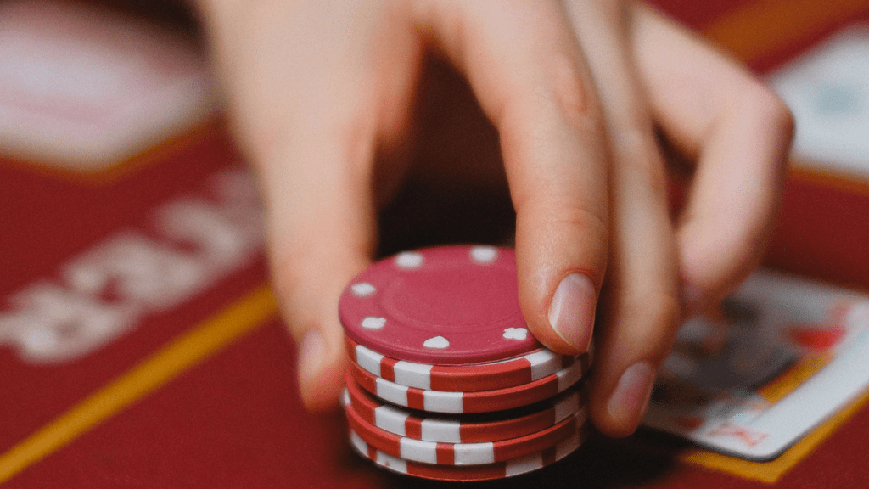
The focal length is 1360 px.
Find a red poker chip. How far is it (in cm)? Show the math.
Pixel: (463, 423)
Edge pixels: (345, 404), (583, 409)
Size in pixels = √((583 − 345)² + (409 − 404)²) = 238 px
True size ≈ 3.9 cm
Depth = focal length × true size / size in pixels = 1360 × 3.9 / 238 = 22.3 cm
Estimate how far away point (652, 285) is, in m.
0.248
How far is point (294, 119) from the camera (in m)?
0.290
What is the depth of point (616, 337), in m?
0.242
